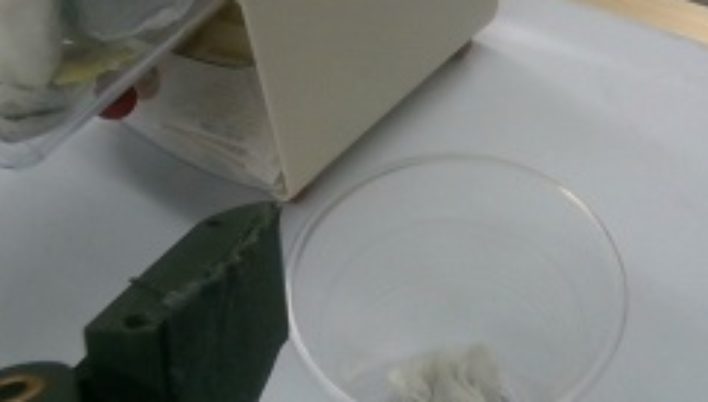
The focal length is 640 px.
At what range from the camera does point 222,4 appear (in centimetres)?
19.1

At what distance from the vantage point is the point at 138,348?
6.5 centimetres

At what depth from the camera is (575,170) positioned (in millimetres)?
273

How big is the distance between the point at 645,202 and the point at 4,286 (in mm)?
256

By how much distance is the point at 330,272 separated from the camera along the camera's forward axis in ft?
0.49

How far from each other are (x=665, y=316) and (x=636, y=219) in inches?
1.86

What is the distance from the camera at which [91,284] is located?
25.7 cm

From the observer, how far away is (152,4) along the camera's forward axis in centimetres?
17.0

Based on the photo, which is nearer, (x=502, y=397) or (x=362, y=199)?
(x=362, y=199)

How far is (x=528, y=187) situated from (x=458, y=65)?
0.19 m

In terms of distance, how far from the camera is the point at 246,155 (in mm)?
243

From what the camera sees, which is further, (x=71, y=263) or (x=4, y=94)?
(x=71, y=263)

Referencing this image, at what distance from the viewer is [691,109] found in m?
0.29

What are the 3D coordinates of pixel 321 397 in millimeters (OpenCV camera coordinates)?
(-10, 65, 214)

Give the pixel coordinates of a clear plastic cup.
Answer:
(461, 310)

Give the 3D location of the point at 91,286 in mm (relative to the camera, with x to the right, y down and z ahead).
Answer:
(-96, 32, 256)

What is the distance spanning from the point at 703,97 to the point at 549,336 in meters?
0.20

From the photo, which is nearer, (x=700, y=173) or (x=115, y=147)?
(x=700, y=173)
